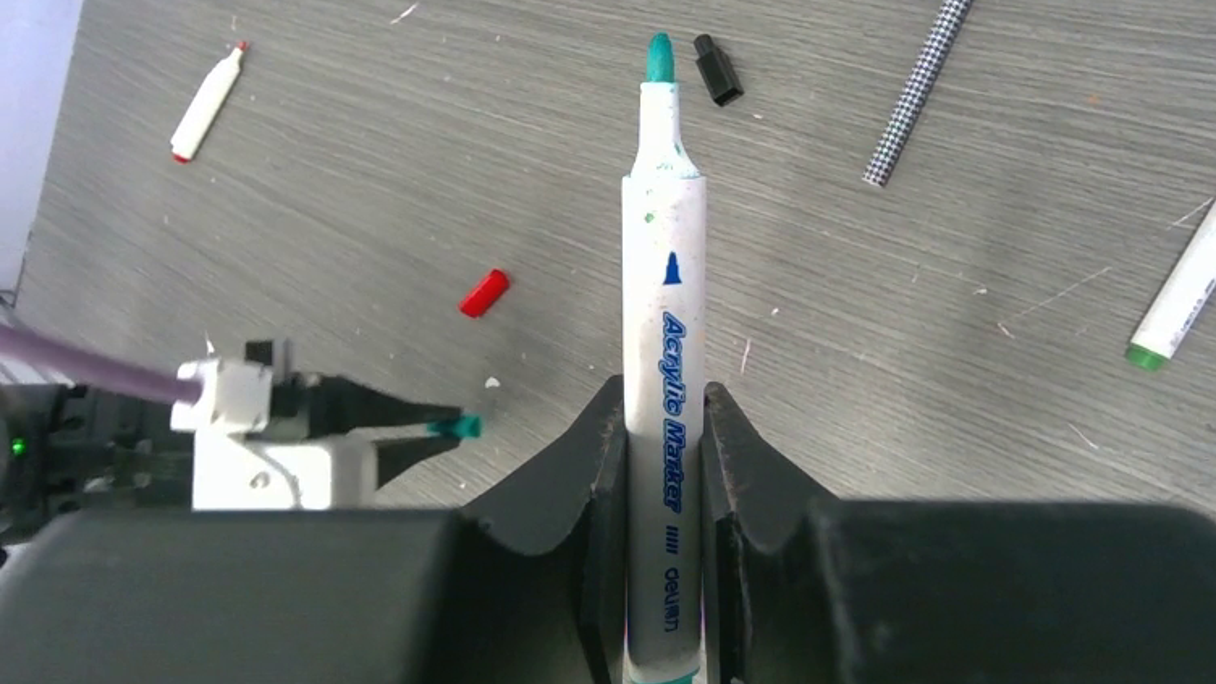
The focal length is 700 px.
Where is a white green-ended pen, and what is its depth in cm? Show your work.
Position in the image: (663, 183)
Edge pixels: (624, 361), (702, 361)
Size in the image = 702 - 624 = 78 px
Real size ≈ 1.2 cm
Distance = focal length · real size / size in the image = 700 · 1.2 / 78 = 10.8 cm
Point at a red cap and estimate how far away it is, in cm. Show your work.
Position in the image: (492, 285)
Edge pixels: (464, 314), (506, 273)
Size in the image = √((506 - 464)² + (314 - 273)²) = 59 px
Real size ≈ 3.4 cm
Distance = focal length · real size / size in the image = 700 · 3.4 / 59 = 40.3 cm
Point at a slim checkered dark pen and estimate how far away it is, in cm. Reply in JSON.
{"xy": [920, 83], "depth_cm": 28.5}
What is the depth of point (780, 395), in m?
0.315
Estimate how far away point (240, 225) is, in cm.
51.0
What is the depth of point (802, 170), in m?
0.314
